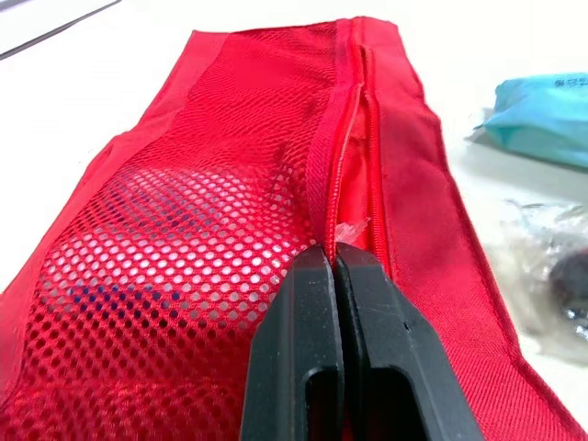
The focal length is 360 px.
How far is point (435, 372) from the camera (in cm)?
5.7
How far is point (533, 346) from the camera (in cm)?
11.8
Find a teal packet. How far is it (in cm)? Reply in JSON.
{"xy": [539, 118], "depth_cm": 17.6}
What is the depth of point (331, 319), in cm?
6.2
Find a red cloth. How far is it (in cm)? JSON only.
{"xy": [278, 135], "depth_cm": 14.8}
